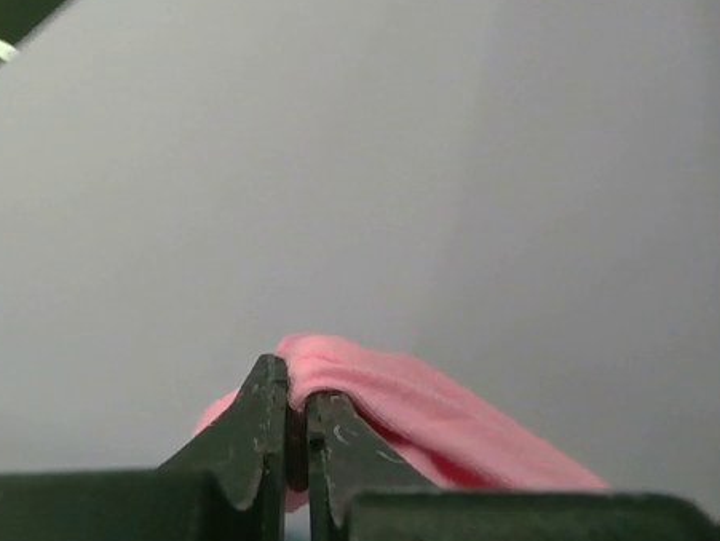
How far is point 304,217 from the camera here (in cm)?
64.3

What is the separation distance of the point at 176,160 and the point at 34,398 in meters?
0.295

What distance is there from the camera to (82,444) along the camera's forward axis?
2.124ft

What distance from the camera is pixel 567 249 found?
697mm

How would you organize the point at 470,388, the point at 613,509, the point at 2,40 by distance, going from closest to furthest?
the point at 613,509, the point at 2,40, the point at 470,388

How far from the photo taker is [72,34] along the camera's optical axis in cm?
57.4

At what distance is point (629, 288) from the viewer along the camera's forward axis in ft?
2.353

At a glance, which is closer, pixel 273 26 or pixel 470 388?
pixel 273 26

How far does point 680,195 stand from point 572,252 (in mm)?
134

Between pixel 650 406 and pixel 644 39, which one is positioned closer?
pixel 644 39

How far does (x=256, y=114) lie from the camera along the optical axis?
616mm

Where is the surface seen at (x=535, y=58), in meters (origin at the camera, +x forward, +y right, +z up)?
(0.653, 0.177, 0.216)

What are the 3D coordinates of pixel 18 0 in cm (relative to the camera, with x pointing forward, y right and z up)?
(54.6, -31.1, 24.6)

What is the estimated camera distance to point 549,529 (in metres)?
0.033

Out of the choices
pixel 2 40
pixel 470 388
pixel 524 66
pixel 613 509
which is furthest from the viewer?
pixel 470 388

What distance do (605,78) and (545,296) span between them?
0.235 m

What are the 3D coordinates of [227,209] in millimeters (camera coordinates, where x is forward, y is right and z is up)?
(628, -136, 62)

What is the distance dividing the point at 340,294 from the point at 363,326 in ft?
0.143

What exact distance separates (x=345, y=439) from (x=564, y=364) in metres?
0.675

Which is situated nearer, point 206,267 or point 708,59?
point 206,267

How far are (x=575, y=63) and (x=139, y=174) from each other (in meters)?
0.458

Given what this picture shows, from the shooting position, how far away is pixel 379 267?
2.184 ft

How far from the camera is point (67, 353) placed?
627 mm
